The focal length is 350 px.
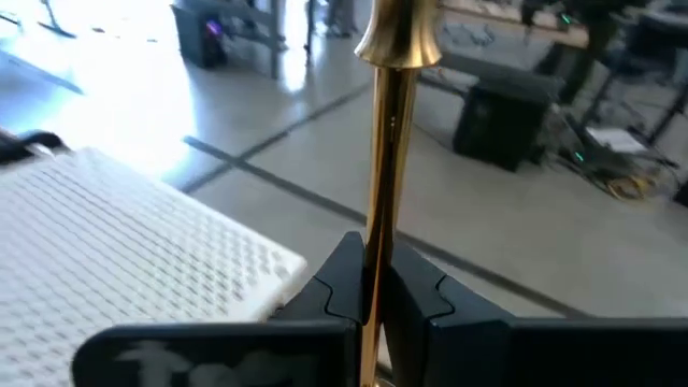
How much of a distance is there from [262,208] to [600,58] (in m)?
2.724

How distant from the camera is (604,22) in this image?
2.371 meters

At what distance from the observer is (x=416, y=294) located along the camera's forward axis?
0.225 feet

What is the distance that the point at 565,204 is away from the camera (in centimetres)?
217.0

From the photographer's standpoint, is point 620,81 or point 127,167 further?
point 620,81

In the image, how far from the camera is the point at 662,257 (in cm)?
185.6

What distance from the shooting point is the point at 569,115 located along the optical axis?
288.4 cm

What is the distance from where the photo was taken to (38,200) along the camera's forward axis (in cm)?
32.7

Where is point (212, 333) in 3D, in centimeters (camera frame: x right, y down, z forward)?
(-1.3, 1.4, 3.4)

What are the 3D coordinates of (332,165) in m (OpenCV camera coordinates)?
(-0.066, -0.187, 2.291)

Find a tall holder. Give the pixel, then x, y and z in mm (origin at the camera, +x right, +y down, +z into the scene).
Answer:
(389, 161), at (10, -7, 74)

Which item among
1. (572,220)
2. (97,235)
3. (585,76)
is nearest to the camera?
(97,235)

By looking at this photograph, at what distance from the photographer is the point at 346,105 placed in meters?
3.095

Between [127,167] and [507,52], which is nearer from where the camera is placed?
[127,167]

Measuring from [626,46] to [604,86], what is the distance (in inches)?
12.27

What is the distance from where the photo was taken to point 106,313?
9.59 inches

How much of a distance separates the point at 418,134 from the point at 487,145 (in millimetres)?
538

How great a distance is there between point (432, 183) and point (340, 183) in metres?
0.586
